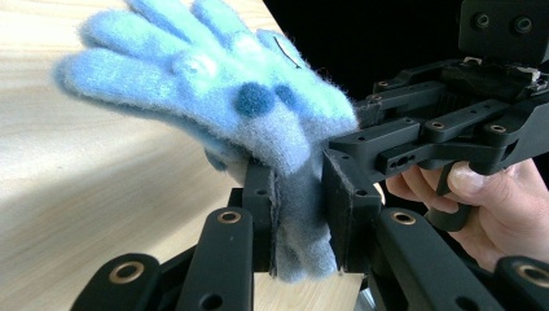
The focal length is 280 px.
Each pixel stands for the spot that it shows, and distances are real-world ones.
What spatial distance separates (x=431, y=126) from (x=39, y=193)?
7.57 inches

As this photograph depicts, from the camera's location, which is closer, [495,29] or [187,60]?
[187,60]

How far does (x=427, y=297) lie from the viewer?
0.043 meters

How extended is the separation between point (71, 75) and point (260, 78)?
5.4 centimetres

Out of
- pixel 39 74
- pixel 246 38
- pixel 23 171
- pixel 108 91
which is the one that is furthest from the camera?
pixel 39 74

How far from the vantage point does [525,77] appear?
14.3 centimetres

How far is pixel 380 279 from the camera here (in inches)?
2.47

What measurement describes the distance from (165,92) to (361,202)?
59 millimetres

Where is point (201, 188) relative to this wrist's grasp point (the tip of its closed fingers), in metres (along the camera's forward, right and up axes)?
(0.103, -0.066, -0.018)

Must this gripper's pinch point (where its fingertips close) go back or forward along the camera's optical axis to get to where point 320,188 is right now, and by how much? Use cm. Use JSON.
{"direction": "back", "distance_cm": 2.0}

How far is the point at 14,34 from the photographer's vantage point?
166mm

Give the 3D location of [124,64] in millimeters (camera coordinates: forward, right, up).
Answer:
(78, -42, 26)

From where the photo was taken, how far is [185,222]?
0.640 feet

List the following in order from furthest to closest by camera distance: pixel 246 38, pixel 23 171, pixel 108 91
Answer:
1. pixel 23 171
2. pixel 246 38
3. pixel 108 91

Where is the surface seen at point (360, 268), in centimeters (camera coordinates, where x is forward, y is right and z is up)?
(7.3, 2.2, -2.9)

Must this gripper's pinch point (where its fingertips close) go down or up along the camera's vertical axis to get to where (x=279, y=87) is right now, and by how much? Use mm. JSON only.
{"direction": "up", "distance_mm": 31}

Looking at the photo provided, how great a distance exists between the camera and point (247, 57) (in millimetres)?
94

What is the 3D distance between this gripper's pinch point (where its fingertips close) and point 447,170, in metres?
0.087

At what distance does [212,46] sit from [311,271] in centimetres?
7.9

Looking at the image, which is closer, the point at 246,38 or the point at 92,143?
the point at 246,38

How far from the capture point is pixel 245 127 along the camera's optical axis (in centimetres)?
8.5

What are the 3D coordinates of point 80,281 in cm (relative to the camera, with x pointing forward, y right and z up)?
(13.9, -9.7, -6.3)

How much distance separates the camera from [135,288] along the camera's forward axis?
1.86 inches

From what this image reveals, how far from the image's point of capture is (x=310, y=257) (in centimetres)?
8.8

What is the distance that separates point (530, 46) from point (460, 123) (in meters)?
0.064

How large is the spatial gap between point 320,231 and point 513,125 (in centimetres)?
10.0

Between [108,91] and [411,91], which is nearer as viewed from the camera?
[108,91]
